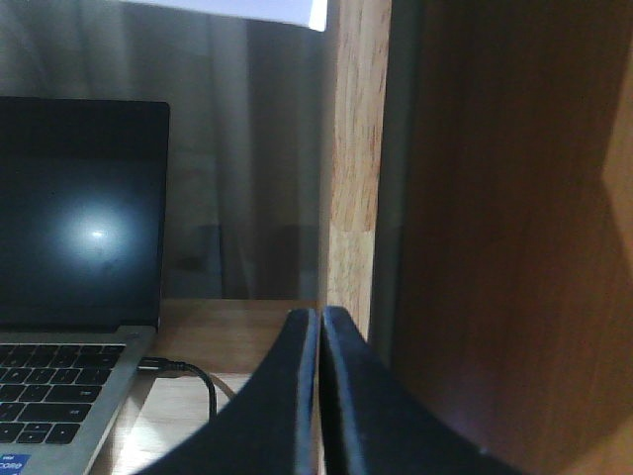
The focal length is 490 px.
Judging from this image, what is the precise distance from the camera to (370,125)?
0.208 metres

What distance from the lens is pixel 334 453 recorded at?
71 millimetres

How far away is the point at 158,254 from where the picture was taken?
0.475m

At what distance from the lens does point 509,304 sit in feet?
1.244

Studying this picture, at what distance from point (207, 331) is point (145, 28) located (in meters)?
0.328

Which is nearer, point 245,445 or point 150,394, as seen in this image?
point 245,445

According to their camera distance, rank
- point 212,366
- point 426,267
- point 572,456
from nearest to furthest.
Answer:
point 572,456
point 212,366
point 426,267

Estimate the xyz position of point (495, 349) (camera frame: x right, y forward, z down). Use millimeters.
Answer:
(148, 406, 106)

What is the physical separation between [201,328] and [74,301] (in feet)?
0.388

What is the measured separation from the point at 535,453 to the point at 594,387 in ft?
0.299

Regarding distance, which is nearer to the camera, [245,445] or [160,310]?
[245,445]

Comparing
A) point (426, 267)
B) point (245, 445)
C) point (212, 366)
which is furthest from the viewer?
point (426, 267)

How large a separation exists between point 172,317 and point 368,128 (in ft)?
1.183

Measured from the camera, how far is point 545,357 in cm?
33.7

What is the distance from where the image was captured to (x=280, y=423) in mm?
66

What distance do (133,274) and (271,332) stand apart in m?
0.144

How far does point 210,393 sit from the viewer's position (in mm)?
385

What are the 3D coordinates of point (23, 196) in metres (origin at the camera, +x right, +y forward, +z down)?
(-0.268, 0.452, -0.023)

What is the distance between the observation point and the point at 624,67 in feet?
0.855

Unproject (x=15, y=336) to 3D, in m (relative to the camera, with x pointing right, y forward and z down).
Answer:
(-0.264, 0.433, 0.101)

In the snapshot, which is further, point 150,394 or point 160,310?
point 160,310

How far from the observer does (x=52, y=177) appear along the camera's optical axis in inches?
17.91

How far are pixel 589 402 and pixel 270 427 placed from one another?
297 millimetres
